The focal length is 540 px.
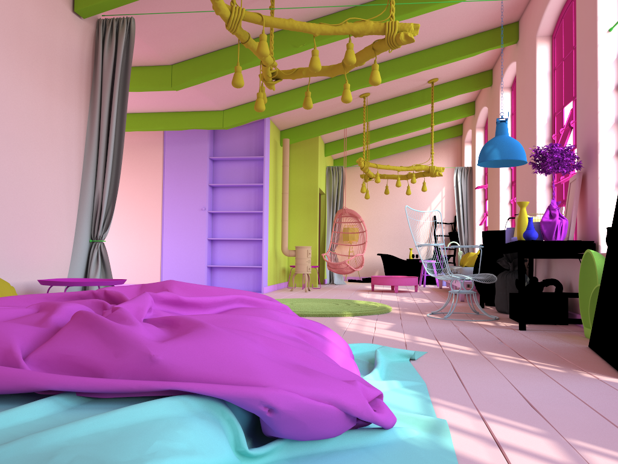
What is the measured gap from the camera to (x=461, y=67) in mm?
9339

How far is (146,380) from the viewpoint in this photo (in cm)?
148

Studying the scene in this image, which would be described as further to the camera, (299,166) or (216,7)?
(299,166)

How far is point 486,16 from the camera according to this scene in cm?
736

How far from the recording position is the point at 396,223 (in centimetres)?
1418

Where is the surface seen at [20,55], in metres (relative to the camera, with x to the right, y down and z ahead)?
(-2.08, -1.31, 3.85)

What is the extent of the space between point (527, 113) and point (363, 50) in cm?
376

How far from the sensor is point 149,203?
9445 millimetres

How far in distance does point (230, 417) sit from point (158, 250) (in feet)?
26.9

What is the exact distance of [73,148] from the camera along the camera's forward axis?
450cm

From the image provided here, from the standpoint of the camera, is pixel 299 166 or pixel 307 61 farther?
pixel 299 166

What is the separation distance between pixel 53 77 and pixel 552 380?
412 centimetres

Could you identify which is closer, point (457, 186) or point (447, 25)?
point (447, 25)

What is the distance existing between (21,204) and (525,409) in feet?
11.6

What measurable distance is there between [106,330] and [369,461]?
0.90m

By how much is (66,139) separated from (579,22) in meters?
4.95

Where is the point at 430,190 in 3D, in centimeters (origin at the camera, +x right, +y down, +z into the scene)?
(320, -127, 1409)

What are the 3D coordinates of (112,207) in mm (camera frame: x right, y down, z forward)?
(-1741, -271, 4742)

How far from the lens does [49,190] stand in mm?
4186

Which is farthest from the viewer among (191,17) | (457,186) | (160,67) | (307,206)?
(457,186)

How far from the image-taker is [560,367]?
10.5 ft

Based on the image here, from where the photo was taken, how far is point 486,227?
11.6 meters

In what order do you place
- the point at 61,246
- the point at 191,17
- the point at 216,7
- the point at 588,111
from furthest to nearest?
the point at 191,17
the point at 588,111
the point at 61,246
the point at 216,7
